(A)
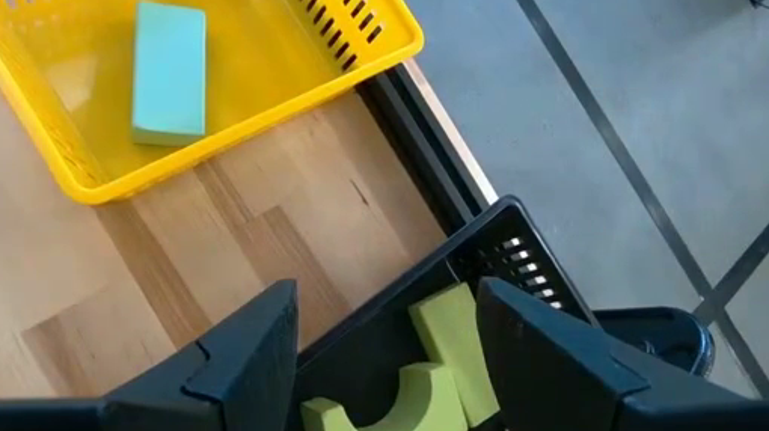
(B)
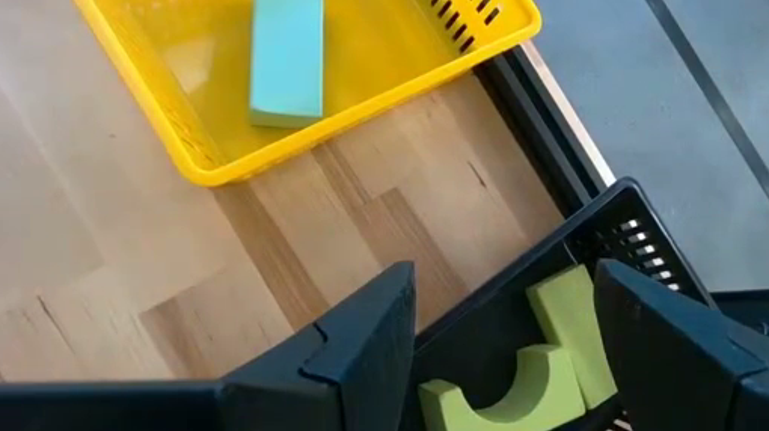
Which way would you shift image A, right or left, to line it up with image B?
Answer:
right
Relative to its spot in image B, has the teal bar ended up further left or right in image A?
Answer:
left
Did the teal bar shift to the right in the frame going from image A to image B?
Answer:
yes
